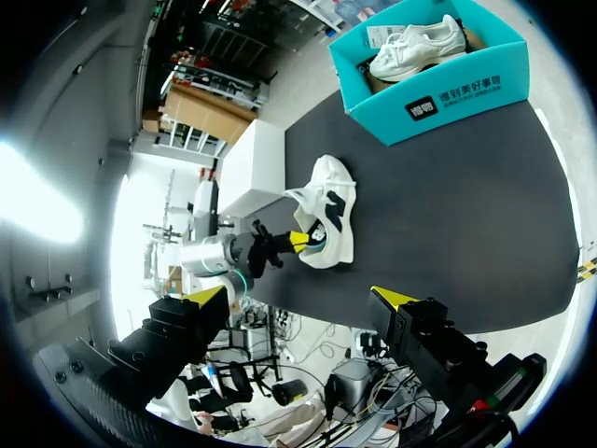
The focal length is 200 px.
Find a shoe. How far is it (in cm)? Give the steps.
Position in the image: (326, 200)
Edges: (296, 219), (353, 205)
Size in the image = sqrt((353 - 296)**2 + (219 - 205)**2) = 59 px
Actual size ~ 14.1 cm
Distance from the camera = focal length * actual size / size in the image = 200 * 14.1 / 59 = 47.8 cm
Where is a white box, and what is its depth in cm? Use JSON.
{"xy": [254, 172], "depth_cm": 63.6}
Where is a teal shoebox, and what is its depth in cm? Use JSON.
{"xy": [425, 103], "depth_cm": 24.8}
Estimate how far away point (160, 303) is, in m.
0.07
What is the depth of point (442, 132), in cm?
29.8
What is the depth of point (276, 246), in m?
0.45
